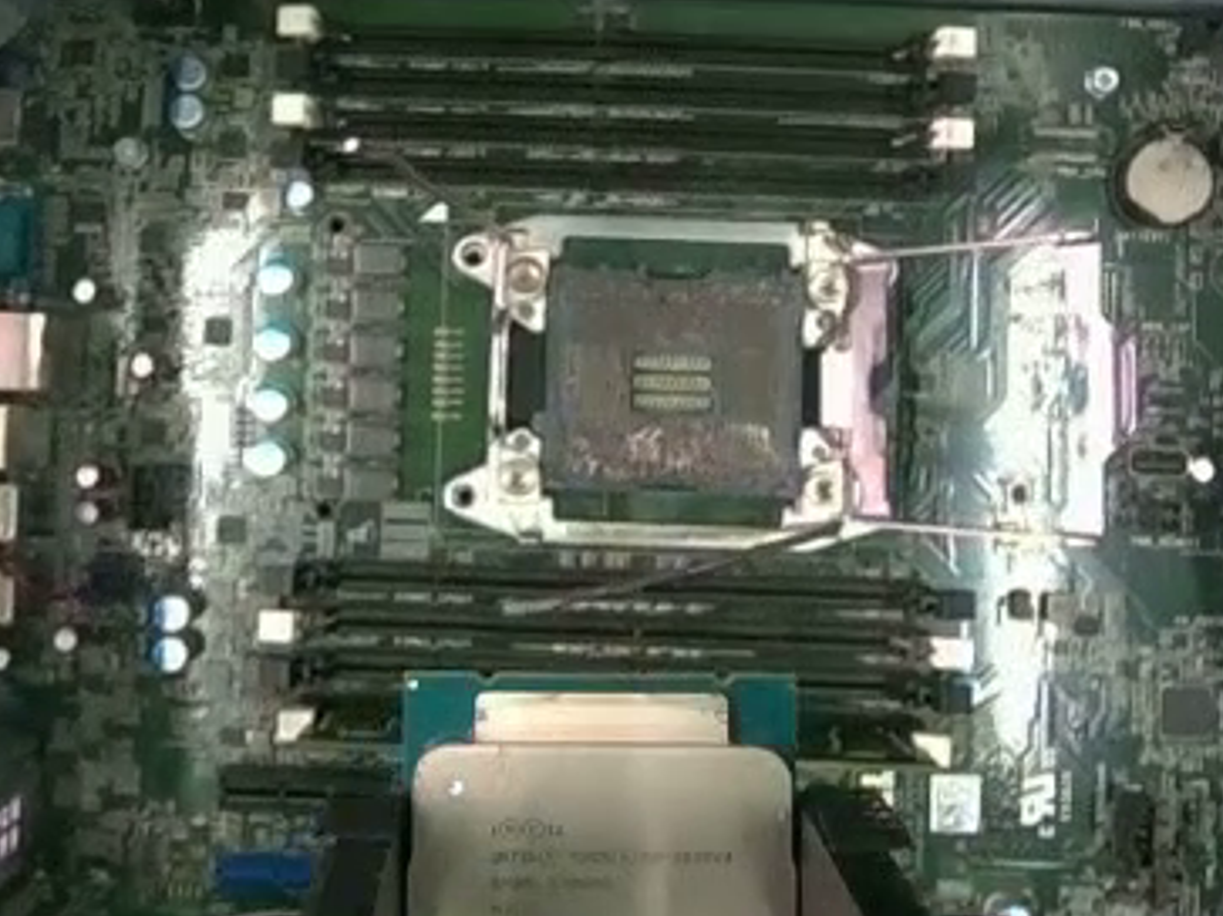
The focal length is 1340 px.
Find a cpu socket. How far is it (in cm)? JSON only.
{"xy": [678, 365], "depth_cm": 30.9}
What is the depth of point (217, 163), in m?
0.316
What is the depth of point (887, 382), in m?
0.309
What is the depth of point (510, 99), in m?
0.314
